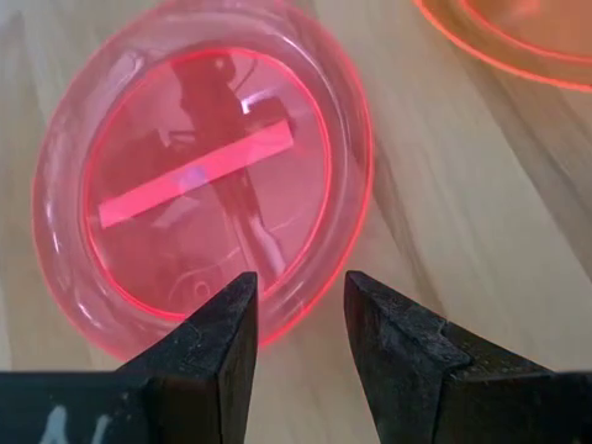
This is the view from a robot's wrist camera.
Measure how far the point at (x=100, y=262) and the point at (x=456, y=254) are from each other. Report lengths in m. approximately 0.15 m
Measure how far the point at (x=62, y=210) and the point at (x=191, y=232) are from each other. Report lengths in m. approximately 0.08 m
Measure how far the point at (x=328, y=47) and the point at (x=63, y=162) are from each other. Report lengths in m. approximately 0.14 m
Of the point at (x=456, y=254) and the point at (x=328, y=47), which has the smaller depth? the point at (x=456, y=254)
